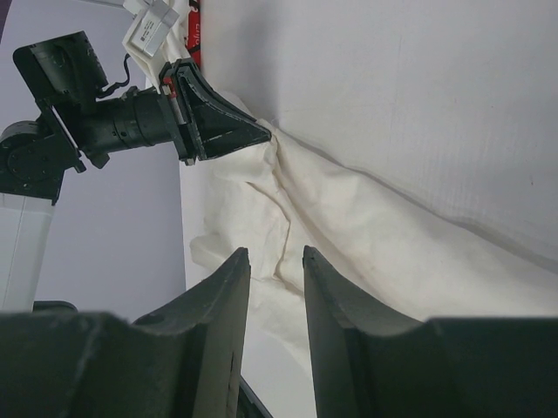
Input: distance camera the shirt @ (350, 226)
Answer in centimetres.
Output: 31.5 centimetres
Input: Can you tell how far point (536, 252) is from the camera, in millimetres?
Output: 192 millimetres
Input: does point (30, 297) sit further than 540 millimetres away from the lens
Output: no
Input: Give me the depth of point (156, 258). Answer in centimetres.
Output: 85.7 centimetres
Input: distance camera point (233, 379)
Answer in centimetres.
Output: 9.2 centimetres
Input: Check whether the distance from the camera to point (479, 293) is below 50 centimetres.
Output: yes
